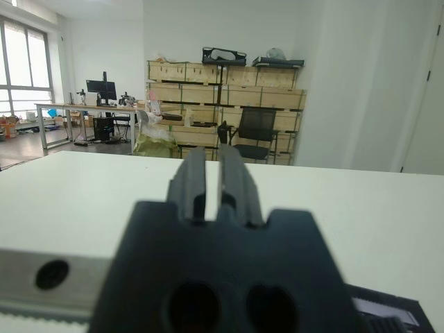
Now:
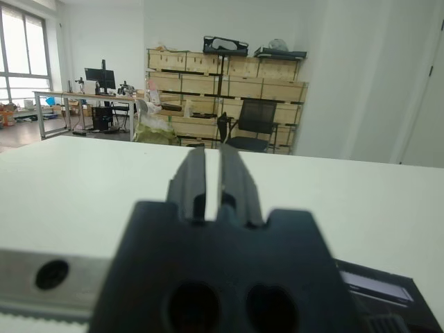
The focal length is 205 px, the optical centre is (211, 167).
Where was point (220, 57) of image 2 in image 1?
[219, 67]
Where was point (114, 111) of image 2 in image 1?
[115, 121]
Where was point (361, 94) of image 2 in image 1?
[359, 100]
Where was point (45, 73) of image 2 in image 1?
[47, 86]
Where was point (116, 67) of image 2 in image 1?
[117, 78]
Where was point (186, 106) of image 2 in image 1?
[186, 115]
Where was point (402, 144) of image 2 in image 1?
[402, 149]
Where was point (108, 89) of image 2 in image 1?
[109, 100]
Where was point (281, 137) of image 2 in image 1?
[281, 144]
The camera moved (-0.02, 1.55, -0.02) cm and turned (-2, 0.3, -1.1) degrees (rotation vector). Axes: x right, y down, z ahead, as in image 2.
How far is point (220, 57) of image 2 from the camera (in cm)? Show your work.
Match in image 1: (219, 67)
Lens distortion: small
Corrected for the turn = (219, 67) rotated by (2, -0.3, 1.1) degrees = (220, 58)
Disparity in y = 58 − 57 = 1 px, too small to triangulate
Estimated depth ≈ 243.8 cm
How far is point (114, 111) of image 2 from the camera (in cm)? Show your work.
Match in image 1: (115, 121)
Lens distortion: small
Corrected for the turn = (115, 121) rotated by (2, -0.3, 1.1) degrees = (114, 111)
Disparity in x = 114 − 114 = 0 px, too small to triangulate
Estimated depth ≈ 345.3 cm
